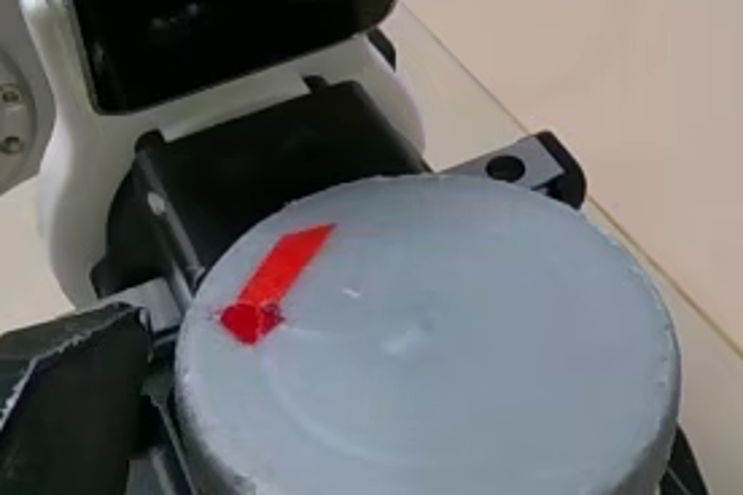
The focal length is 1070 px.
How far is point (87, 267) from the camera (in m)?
0.162
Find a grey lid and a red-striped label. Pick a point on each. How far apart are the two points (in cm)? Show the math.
Grey lid: pixel (445, 431), depth ≈ 9.3 cm
Red-striped label: pixel (254, 313), depth ≈ 10.4 cm
Offset in the image plane ≈ 2.0 cm
Depth offset = 10.4 - 9.3 = 1.1 cm
Straight-line distance = sqrt(offset in the image plane^2 + depth offset^2) = sqrt(2.0^2 + 1.1^2) = 2.3 cm
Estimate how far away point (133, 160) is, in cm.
15.2
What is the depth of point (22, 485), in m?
0.070
